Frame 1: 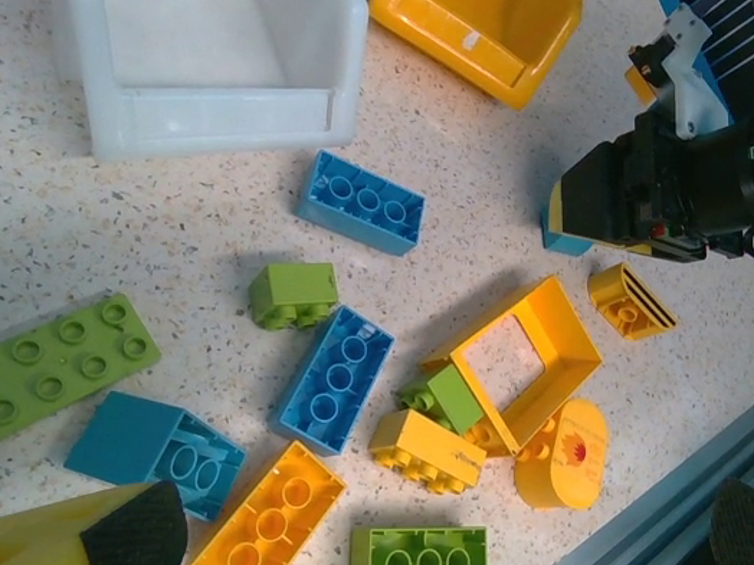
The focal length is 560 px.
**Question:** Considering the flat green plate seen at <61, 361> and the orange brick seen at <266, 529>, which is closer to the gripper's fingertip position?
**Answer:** The orange brick

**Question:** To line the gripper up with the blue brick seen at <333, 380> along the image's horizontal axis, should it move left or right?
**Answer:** Left

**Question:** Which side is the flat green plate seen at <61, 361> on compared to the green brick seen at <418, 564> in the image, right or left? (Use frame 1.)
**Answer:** Left

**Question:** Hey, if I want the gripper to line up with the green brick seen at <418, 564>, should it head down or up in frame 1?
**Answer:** Down

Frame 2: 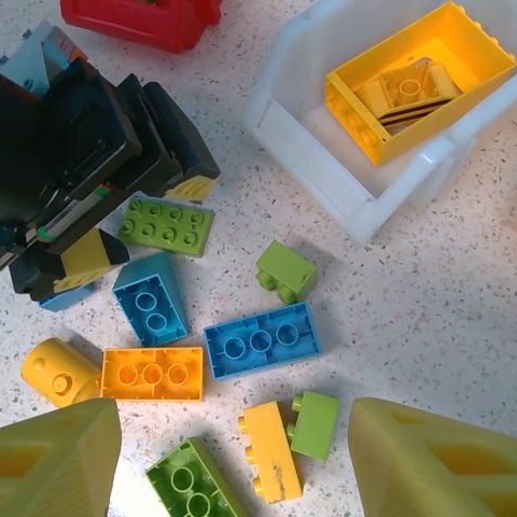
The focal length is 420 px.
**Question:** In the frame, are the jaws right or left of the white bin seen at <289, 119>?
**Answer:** Left

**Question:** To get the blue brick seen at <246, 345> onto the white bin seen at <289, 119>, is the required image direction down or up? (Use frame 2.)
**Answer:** Up

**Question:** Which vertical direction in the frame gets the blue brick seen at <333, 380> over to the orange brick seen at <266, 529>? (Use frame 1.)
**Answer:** Down

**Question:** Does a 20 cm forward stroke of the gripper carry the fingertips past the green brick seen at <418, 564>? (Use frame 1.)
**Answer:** Yes

